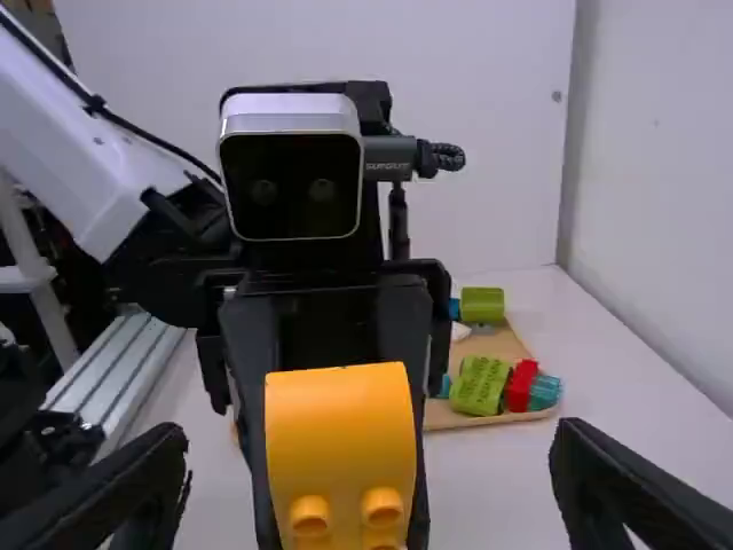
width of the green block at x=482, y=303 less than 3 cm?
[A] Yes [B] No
B
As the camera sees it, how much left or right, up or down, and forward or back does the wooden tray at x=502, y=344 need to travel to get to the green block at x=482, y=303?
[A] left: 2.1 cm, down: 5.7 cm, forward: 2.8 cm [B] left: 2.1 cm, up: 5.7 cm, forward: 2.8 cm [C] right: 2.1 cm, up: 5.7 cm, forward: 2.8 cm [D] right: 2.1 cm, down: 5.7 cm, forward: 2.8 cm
B
